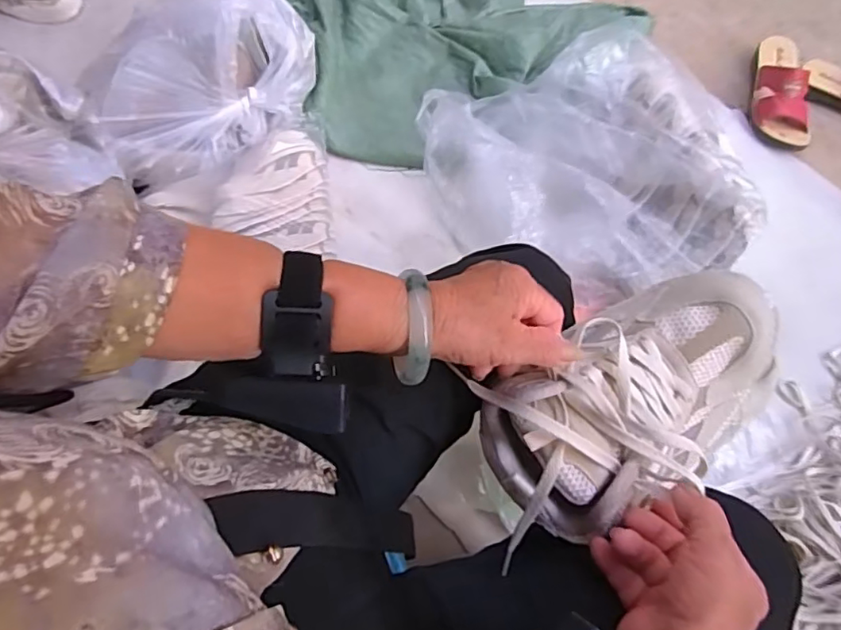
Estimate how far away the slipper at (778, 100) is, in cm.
98.0
